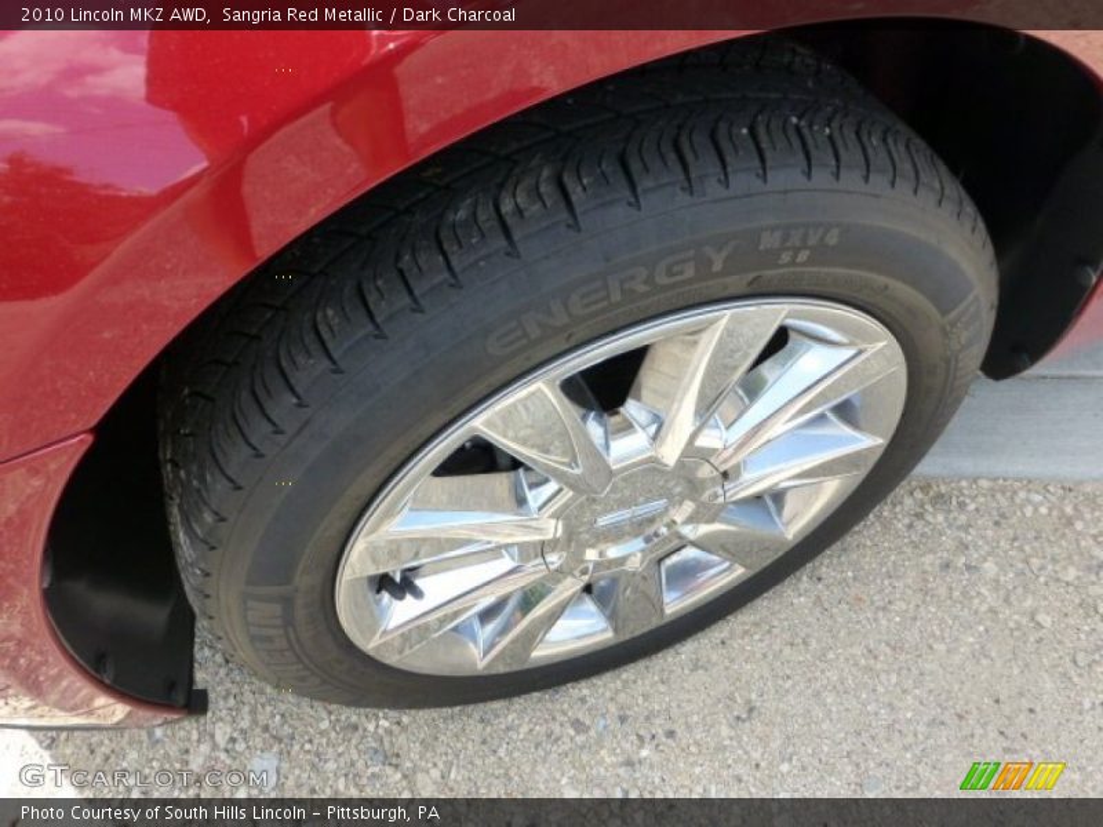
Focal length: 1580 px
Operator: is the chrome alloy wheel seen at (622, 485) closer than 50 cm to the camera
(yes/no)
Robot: no
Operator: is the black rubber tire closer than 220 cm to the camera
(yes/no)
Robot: yes
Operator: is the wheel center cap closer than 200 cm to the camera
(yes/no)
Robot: yes
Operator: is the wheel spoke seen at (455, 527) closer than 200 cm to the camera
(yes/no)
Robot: yes
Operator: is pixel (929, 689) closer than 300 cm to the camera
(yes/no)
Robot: yes
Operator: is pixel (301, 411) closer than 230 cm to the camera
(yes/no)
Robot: yes
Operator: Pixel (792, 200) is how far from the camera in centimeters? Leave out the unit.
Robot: 104.2
